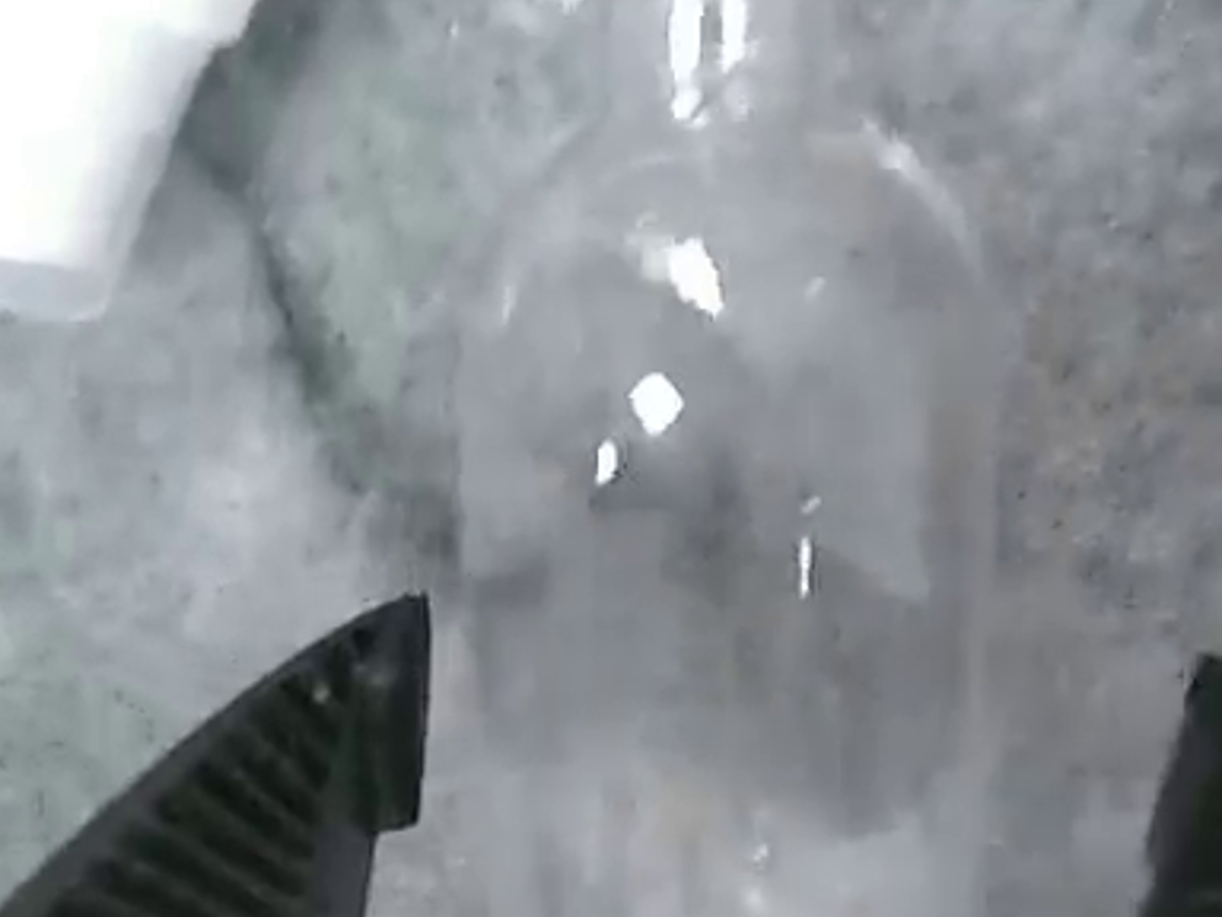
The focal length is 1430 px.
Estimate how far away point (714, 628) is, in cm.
13.1
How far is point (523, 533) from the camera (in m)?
0.14
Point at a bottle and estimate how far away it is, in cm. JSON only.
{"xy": [723, 399], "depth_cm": 12.9}
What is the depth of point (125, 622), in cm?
13.9
